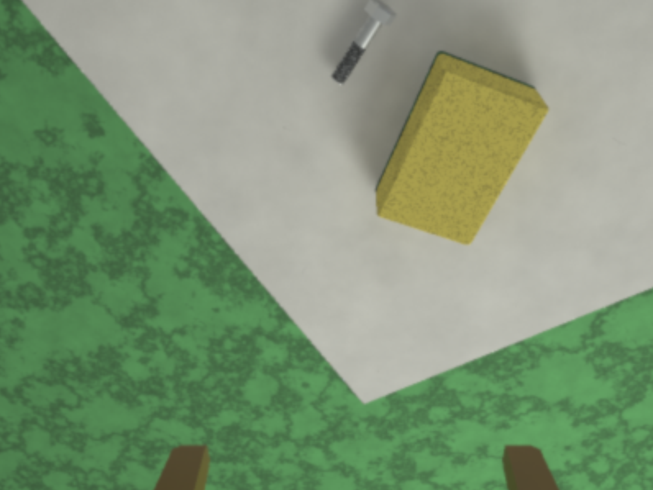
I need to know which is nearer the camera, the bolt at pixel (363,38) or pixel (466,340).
bolt at pixel (363,38)
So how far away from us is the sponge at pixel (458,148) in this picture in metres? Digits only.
0.38
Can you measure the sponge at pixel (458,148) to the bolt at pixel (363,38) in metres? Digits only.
0.09
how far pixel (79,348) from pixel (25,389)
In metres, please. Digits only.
0.26
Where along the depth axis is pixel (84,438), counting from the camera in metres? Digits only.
1.99
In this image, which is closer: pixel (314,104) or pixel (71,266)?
pixel (314,104)
